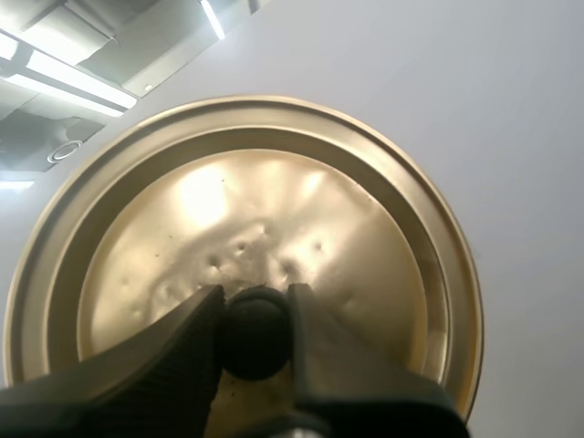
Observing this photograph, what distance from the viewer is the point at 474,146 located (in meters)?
0.347

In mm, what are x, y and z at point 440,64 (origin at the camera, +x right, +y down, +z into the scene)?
(145, -157, 359)

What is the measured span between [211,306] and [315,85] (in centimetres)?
29.7

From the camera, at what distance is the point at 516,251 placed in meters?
0.334

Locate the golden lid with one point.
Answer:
[383, 237]

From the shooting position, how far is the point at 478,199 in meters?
0.340

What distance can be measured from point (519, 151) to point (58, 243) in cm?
38.0

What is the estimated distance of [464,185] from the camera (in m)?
0.342

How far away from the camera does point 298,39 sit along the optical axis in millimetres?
355

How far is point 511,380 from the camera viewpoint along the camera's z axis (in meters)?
0.317

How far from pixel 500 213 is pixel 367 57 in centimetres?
20.2

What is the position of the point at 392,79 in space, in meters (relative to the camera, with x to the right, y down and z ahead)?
(0.096, -0.140, 0.358)

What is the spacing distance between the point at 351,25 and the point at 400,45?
5.3 cm

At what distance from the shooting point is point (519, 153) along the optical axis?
1.128 ft

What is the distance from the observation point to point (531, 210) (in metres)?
0.338
